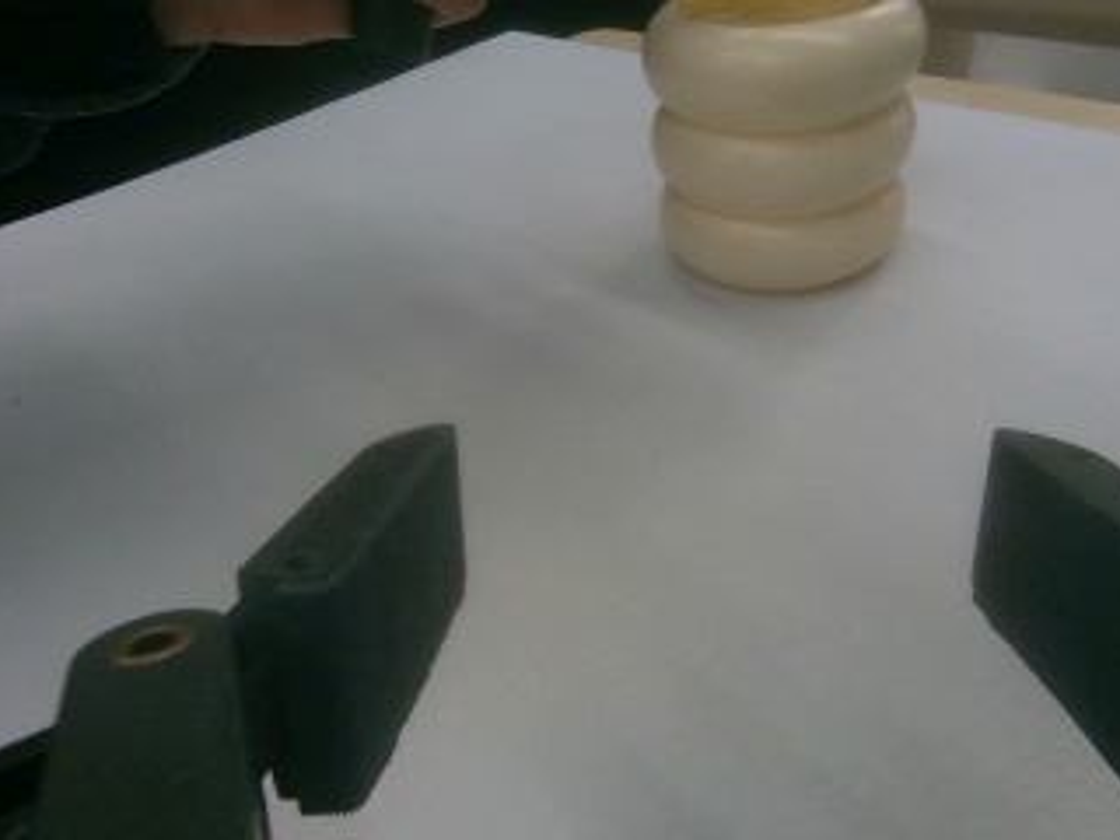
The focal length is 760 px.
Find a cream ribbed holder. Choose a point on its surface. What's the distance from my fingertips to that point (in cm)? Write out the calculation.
Where the fingertips would meet: at (710, 463), depth ≈ 11.2 cm
Cream ribbed holder: at (782, 131), depth ≈ 26.9 cm
Ahead = object depth - fingertip depth = 26.9 - 11.2 = 15.7 cm
Right of the fingertips ≈ 3.8 cm
Down from the fingertips ≈ -10.9 cm
Total distance = sqrt(ahead^2 + right^2 + down^2) = sqrt(15.7^2 + 3.8^2 + (-10.9)^2) = 19.5 cm
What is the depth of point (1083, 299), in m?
0.295
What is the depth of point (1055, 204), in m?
0.351
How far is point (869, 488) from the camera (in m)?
0.234
